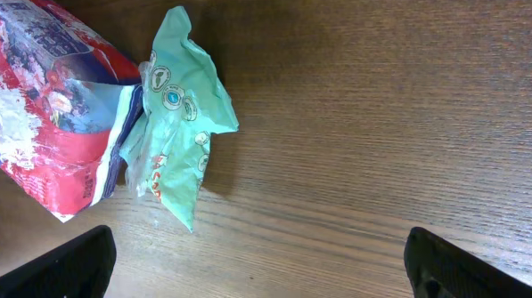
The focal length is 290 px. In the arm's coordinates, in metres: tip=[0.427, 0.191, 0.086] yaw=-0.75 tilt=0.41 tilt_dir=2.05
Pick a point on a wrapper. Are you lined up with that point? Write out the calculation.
Wrapper: at (58, 90)
Where the gripper would land: (314, 154)
Offset right in the picture ≈ -0.138 m
Offset up in the picture ≈ 0.038 m
Picture right, in the arm's axes = (cos(yaw), sin(yaw)) = (cos(-0.75), sin(-0.75)) = (0.732, -0.682)
Picture up, in the arm's axes = (-sin(yaw), cos(yaw)) = (0.682, 0.732)
Move = offset right * picture right + offset up * picture up = -0.138 * (0.732, -0.682) + 0.038 * (0.682, 0.732) = (-0.075, 0.122) m
New position = tip + move = (0.427, 0.191) + (-0.075, 0.122) = (0.352, 0.313) m
Distance to move = sqrt((-0.075)^2 + 0.122^2) = 0.143 m
Lined up (within 0.02 m)? 0.143 >= 0.02, so no
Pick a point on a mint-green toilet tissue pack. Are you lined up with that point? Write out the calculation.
Mint-green toilet tissue pack: at (186, 101)
Where the gripper would land: (314, 154)
Offset right in the picture ≈ -0.057 m
Offset up in the picture ≈ 0.035 m
Picture right, in the arm's axes = (cos(yaw), sin(yaw)) = (cos(-0.75), sin(-0.75)) = (0.732, -0.682)
Picture up, in the arm's axes = (-sin(yaw), cos(yaw)) = (0.682, 0.732)
Move = offset right * picture right + offset up * picture up = -0.057 * (0.732, -0.682) + 0.035 * (0.682, 0.732) = (-0.018, 0.064) m
New position = tip + move = (0.427, 0.191) + (-0.018, 0.064) = (0.409, 0.255) m
Distance to move = sqrt((-0.018)^2 + 0.064^2) = 0.066 m
Lined up (within 0.02 m)? 0.066 >= 0.02, so no
